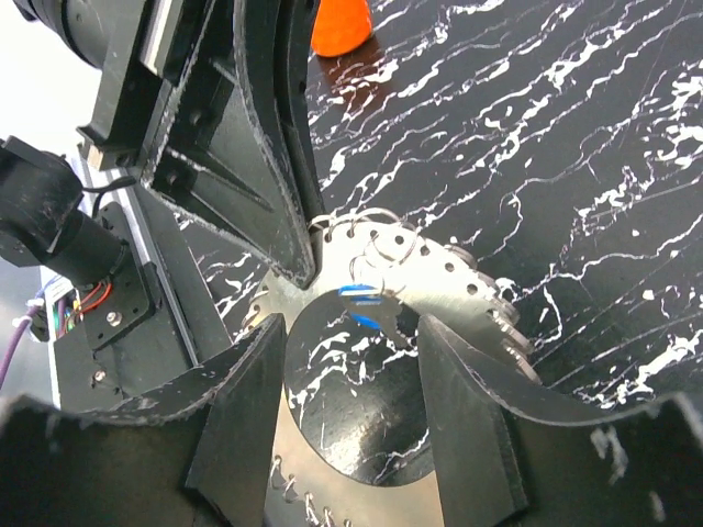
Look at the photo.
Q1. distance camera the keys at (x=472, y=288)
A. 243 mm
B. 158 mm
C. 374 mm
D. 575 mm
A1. B

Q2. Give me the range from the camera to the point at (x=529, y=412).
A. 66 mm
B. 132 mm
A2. A

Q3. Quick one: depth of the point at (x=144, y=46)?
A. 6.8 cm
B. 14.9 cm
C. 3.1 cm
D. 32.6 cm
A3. B

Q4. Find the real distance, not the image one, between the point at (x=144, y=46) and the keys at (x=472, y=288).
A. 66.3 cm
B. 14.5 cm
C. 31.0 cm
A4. B

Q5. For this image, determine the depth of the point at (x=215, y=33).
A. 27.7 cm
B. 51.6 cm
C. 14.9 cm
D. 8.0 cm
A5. C

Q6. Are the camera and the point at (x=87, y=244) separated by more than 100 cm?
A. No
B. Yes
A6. A

